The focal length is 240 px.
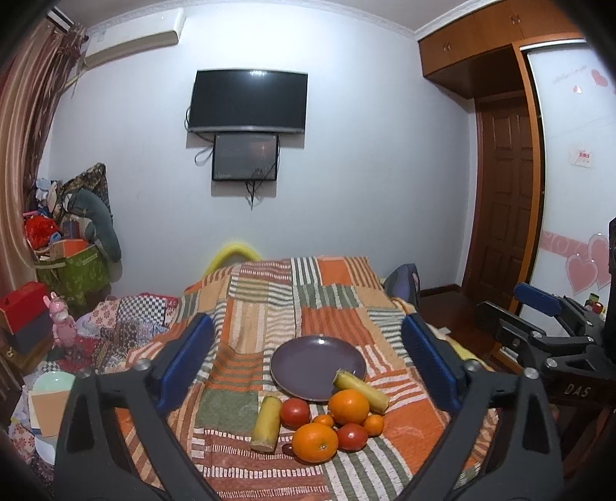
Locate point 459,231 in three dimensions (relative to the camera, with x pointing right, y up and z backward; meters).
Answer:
(1.491, 0.172, -2.009)

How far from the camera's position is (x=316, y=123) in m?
1.429

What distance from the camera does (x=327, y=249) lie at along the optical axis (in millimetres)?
1671

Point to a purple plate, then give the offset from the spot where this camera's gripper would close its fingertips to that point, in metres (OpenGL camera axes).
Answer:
(308, 362), offset (0.000, -0.207, -0.332)

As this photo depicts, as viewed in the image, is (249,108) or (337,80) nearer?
(249,108)

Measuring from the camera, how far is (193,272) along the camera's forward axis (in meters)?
1.460

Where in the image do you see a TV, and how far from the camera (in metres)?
(248, 101), 1.216 metres

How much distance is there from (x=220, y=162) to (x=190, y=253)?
2.050 feet

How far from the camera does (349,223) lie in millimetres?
1666

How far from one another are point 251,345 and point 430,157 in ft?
6.407

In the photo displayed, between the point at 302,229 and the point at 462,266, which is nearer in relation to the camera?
the point at 302,229

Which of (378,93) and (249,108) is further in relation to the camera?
(378,93)

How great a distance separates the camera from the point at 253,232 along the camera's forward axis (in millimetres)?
1509

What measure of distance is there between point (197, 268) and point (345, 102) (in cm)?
154.2

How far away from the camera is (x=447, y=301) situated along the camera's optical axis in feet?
6.461

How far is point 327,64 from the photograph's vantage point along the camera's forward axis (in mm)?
1320

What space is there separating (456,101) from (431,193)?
1066 mm

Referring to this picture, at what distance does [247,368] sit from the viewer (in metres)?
0.441

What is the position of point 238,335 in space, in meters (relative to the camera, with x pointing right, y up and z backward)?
(-0.167, -0.206, -0.522)

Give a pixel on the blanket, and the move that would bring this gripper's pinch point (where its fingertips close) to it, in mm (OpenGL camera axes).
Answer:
(339, 297), offset (97, -120, -611)
